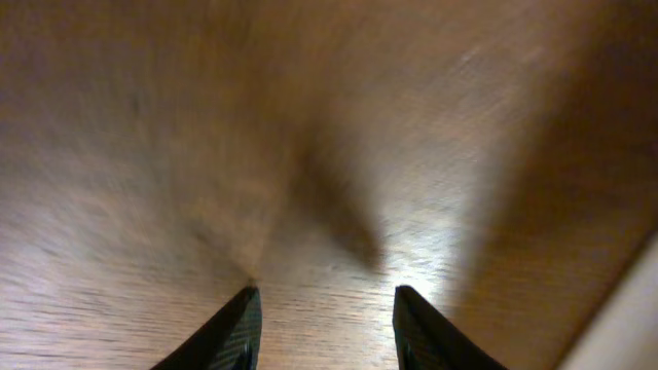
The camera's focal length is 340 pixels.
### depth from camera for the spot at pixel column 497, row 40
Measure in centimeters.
approx. 7.7 centimeters

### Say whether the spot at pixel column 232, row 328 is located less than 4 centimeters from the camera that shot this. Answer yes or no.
no

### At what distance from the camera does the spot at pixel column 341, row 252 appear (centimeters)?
approx. 9.5 centimeters

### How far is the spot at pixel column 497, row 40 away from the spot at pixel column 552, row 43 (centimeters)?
approx. 1.5 centimeters

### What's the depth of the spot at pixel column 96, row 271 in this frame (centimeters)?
approx. 8.6 centimeters

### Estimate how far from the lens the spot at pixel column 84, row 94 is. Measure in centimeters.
approx. 6.9 centimeters

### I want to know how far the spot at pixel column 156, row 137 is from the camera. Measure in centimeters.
approx. 7.5 centimeters

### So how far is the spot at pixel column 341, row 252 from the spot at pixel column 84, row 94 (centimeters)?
approx. 7.1 centimeters

